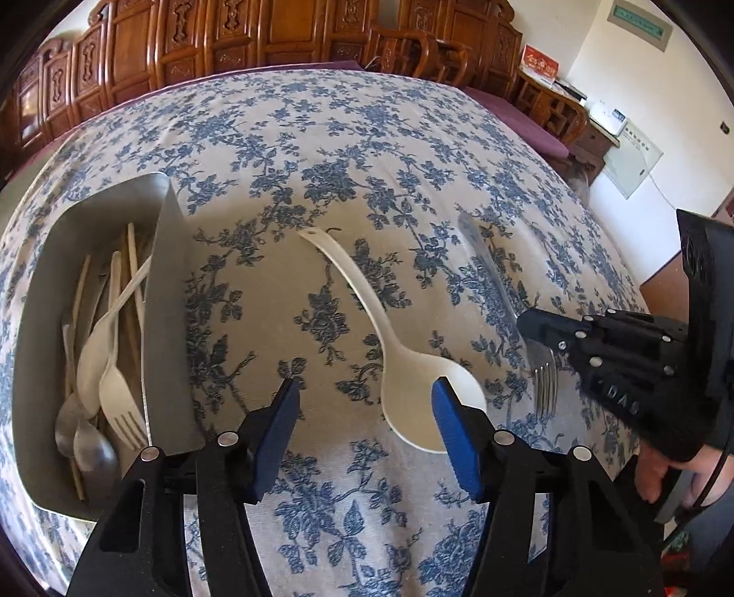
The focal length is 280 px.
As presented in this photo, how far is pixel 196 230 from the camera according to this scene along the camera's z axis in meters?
0.183

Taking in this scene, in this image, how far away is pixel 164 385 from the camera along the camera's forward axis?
98 millimetres

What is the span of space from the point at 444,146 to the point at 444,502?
14.81 inches

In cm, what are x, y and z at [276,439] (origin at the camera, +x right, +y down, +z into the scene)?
(-3.0, 4.2, 8.3)

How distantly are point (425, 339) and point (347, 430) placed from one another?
7.4cm

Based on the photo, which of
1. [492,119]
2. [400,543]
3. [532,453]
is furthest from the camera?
[492,119]

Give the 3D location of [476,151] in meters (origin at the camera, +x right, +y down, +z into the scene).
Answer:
(0.154, -0.225, 0.328)

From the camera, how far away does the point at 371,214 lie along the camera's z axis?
22.0 centimetres

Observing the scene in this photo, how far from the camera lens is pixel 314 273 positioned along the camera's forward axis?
0.599 ft

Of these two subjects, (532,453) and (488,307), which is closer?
(532,453)

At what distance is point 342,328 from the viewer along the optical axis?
16.9 cm

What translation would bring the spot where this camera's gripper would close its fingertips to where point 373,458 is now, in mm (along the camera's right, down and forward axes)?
(4, 42, 5)

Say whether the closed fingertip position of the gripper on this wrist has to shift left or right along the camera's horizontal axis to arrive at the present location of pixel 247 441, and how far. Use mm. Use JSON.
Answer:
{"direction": "left", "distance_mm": 35}

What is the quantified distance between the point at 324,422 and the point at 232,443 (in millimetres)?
75

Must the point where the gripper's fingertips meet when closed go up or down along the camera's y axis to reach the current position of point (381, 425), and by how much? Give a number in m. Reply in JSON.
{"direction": "down", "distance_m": 0.027}

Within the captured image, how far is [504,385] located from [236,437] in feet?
0.535

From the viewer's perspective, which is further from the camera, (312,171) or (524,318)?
(312,171)

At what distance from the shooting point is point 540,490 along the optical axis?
0.056 meters

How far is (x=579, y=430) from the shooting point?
16.0 cm

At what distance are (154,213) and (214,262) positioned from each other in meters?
0.072

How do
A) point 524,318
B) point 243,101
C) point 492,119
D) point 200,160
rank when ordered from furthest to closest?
point 492,119 > point 243,101 > point 200,160 > point 524,318

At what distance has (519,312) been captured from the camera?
20.1 centimetres

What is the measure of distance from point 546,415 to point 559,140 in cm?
135.5

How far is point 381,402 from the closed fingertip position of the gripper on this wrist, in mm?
26

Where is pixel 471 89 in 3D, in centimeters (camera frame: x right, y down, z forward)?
(47.5, -101.3, 91.7)

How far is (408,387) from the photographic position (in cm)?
15.0
